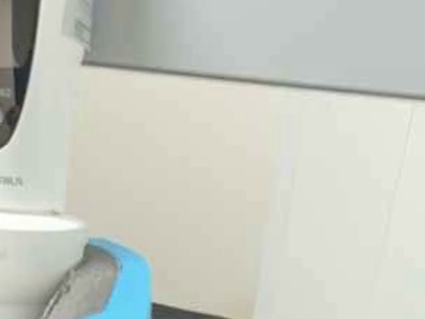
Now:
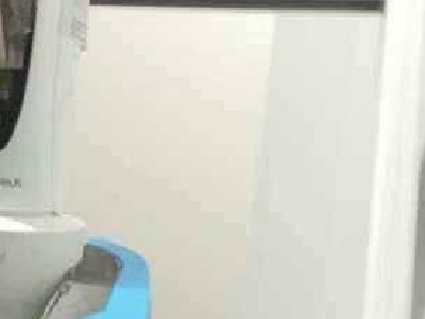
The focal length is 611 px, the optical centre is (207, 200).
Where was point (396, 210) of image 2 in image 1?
out of view
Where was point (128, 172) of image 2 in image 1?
[127, 89]
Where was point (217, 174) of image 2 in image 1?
[229, 95]
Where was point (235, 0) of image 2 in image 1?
[248, 80]
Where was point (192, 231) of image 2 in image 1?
[200, 158]
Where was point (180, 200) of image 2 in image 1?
[187, 123]
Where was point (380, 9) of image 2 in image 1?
out of view
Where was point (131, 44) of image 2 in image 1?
out of view
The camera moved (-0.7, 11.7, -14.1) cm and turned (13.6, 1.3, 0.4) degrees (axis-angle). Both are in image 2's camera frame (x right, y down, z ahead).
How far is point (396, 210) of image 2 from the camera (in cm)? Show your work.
Match in image 1: out of view, so can't triangulate
Depth ≈ 28.5 cm
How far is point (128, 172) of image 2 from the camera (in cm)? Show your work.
Match in image 1: (127, 89)
Lens distortion: small
Without the rotation = (127, 89) rotated by (-13.6, -1.3, -0.4) degrees = (114, 236)
Disparity in y = 236 − 172 = 64 px
Pixels from centre = 236 − 200 = 36 px
Depth = (focal length × move down − pixels from centre × move ahead) / disparity = (611 × 11.7 − 36 × (-14.1)) / 64 = (7148.7 − (-507.6)) / 64 = 7656.3 / 64 = 119.6 cm
